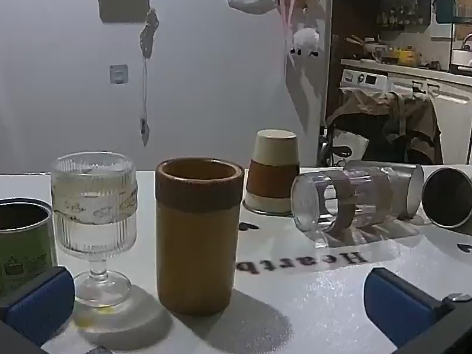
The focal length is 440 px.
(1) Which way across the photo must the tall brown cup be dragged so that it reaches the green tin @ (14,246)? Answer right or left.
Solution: left
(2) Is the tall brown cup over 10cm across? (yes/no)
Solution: no
